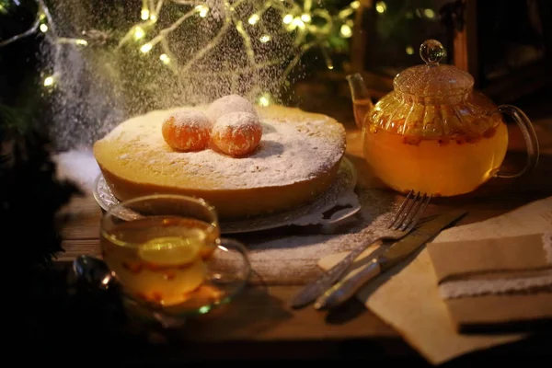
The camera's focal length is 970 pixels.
Is the breadth of the glass teapot smaller than 8cm?
Nope.
Is the breadth of the glass teacup smaller than 5cm?
Nope.
Let me know the depth of the metal fork. Use centimeters. Roughly is fine.
84cm.
How long is the round sponge cake, measured along its longest visible side? Use centimeters. Roughly is fine.
22cm.
How much distance separates the camera from the round sponge cake? Use centimeters. Roughly is fine.
86cm.
Tell me which of the glass teapot and the glass teacup sits nearer to the lens.
The glass teacup.
